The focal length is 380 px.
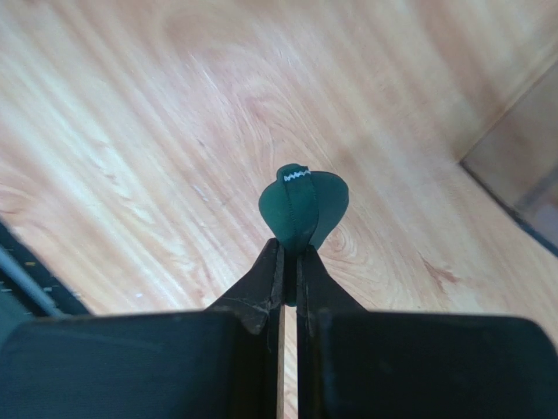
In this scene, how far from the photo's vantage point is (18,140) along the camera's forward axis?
21.7 cm

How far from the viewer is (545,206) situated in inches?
7.29

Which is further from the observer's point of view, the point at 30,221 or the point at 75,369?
the point at 30,221

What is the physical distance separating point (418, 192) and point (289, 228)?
0.10m

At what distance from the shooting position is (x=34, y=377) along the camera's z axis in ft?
0.10

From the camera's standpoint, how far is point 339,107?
18.4cm

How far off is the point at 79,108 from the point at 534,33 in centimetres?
22.6

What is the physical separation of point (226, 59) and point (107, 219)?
0.12 metres

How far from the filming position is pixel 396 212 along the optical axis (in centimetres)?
19.9

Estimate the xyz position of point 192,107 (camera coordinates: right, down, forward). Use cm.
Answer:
(-4.5, -5.2, 19.5)

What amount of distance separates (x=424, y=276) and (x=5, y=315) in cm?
27.7

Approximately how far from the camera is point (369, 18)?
0.553 ft

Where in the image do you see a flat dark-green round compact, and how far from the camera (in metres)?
(304, 205), 0.122 metres

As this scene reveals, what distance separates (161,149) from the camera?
0.676 ft

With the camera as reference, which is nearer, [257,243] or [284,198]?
[284,198]

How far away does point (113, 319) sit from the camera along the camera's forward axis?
0.115 feet

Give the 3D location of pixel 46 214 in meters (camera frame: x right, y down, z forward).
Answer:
(-0.140, 0.003, 0.231)

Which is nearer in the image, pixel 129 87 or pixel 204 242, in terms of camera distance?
pixel 129 87

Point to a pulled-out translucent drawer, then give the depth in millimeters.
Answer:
[557, 113], 170 millimeters
